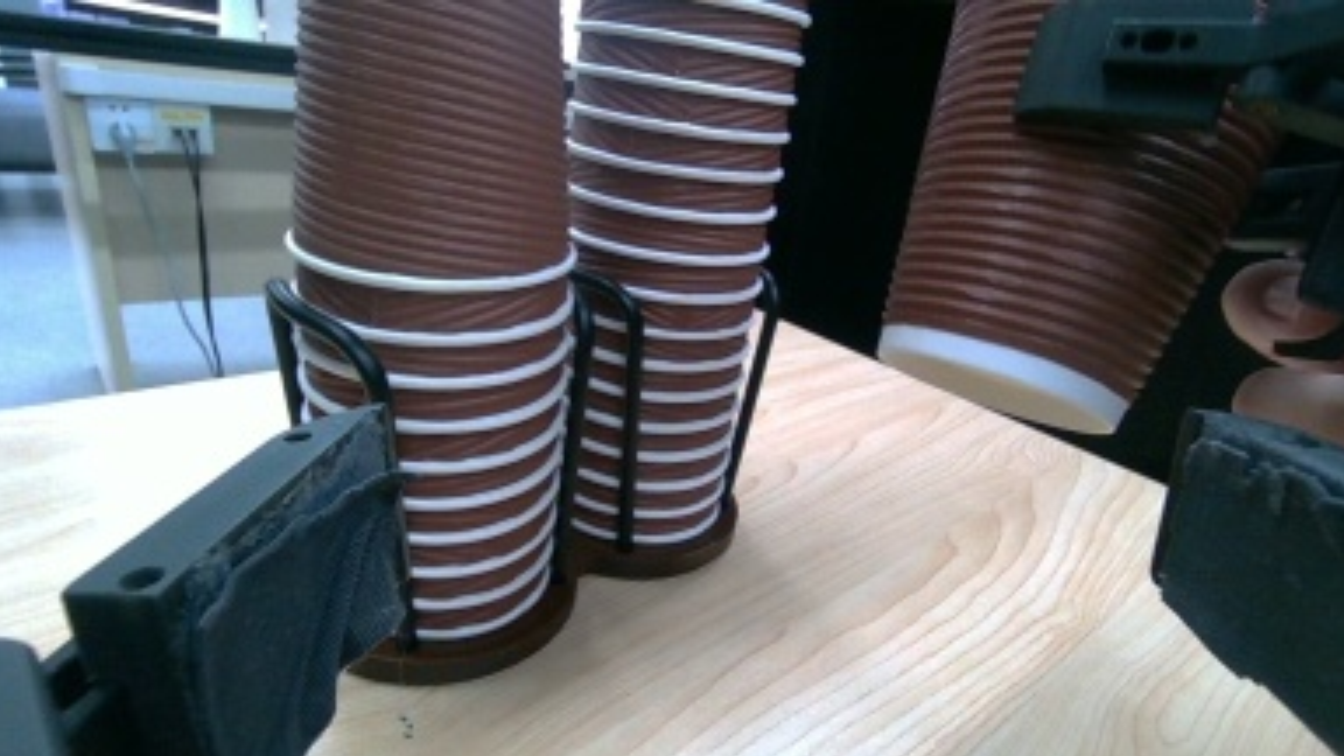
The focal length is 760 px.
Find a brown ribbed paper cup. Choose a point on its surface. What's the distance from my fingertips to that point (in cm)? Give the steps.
Where the fingertips would meet: pixel (767, 434), depth ≈ 11.2 cm
Brown ribbed paper cup: pixel (1069, 222), depth ≈ 15.9 cm
Ahead = object depth − fingertip depth = 15.9 − 11.2 = 4.7 cm
Right of the fingertips ≈ 6.8 cm
Down from the fingertips ≈ -4.4 cm
Straight-line distance = √(ahead² + right² + down²) = √(4.7² + 6.8² + (-4.4)²) = 9.4 cm
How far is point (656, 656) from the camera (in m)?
0.293
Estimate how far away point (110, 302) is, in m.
1.365
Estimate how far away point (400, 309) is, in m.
0.211
